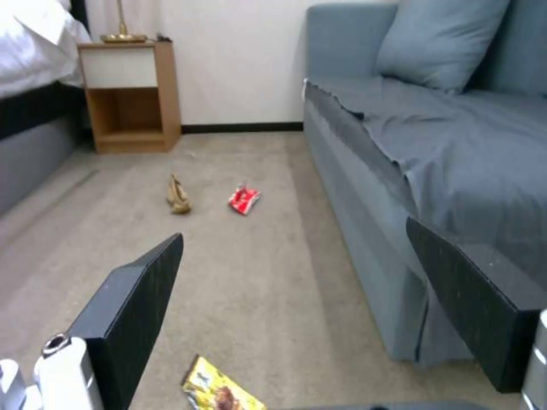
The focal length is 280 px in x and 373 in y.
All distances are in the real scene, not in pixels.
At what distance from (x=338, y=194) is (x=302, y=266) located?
21.2 cm

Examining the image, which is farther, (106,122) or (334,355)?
(106,122)

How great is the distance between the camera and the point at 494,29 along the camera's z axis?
98.9 centimetres

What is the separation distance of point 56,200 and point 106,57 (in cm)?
62.1

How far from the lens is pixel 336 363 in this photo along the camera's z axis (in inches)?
21.92

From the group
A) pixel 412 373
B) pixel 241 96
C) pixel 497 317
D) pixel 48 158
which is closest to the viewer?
pixel 497 317

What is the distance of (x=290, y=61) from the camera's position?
177.5 cm

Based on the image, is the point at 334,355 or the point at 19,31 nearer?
the point at 334,355

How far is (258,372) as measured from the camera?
54.5cm

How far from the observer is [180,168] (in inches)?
54.91

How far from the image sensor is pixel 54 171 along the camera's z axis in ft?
4.453

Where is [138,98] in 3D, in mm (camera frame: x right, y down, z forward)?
(-848, -487, 1760)

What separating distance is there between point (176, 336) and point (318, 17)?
1.458 m

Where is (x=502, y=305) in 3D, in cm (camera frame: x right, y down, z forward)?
(6.3, 2.1, 7.6)

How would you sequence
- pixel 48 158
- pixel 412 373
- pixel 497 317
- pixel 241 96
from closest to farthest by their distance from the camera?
pixel 497 317 → pixel 412 373 → pixel 48 158 → pixel 241 96

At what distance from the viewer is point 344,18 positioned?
5.119 feet

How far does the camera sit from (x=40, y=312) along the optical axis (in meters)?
0.665

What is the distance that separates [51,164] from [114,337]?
1630mm

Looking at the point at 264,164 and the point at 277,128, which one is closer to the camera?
the point at 264,164

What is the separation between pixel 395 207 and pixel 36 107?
149.7 cm

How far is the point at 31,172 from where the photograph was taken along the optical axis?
3.908 feet

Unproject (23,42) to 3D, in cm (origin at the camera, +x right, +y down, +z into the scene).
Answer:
(-98.7, -47.3, 110.3)

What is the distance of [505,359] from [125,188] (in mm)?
1347
